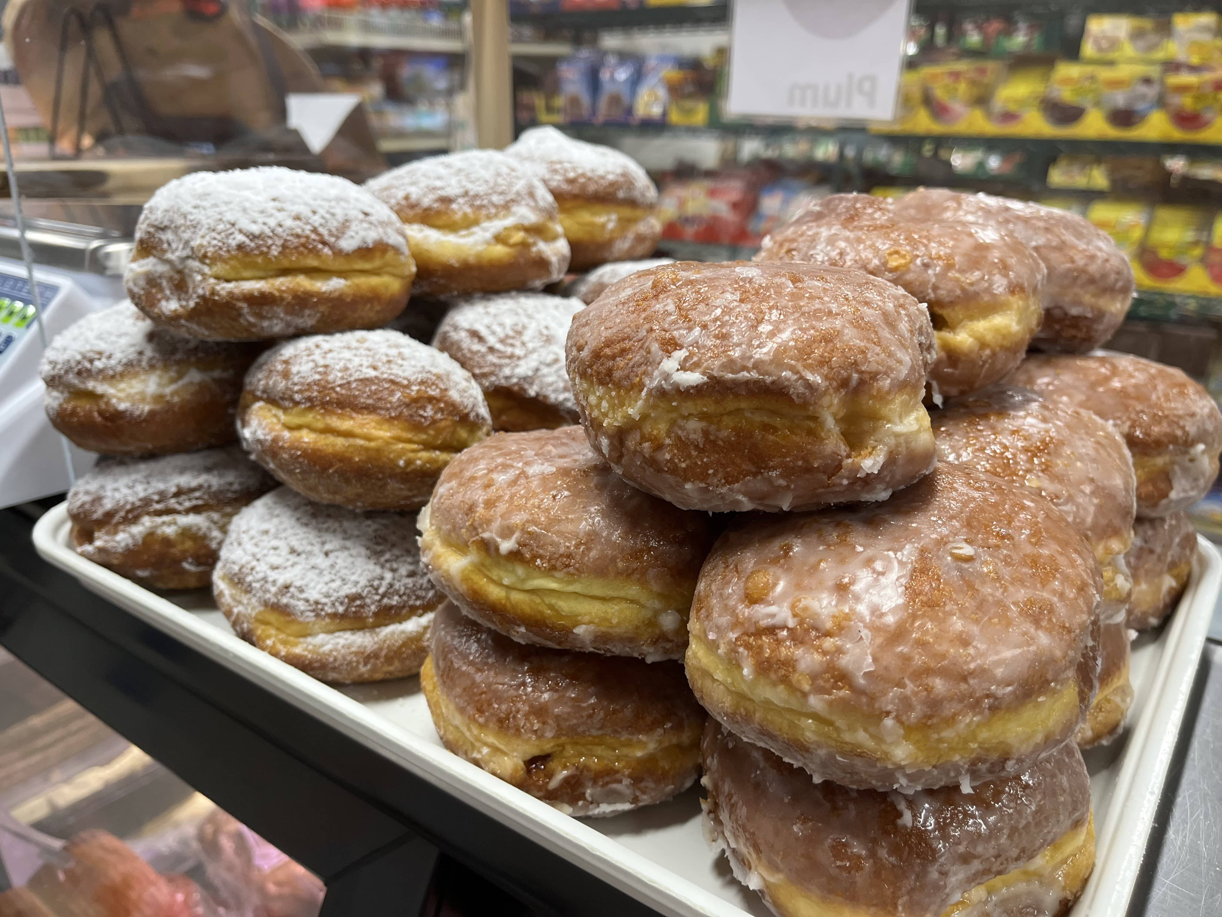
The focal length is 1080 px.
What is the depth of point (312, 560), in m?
0.358
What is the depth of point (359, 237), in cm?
36.3
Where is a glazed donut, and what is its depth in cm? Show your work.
Position in the image: (903, 627)
Opposite edges: (687, 653), (1097, 616)
Span in pixels = √((1097 - 687)² + (653 - 616)²) = 412 px
True span ≈ 9.8 cm
Distance = focal length × true span / span in pixels = 1080 × 9.8 / 412 = 25.7 cm
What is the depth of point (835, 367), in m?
0.261
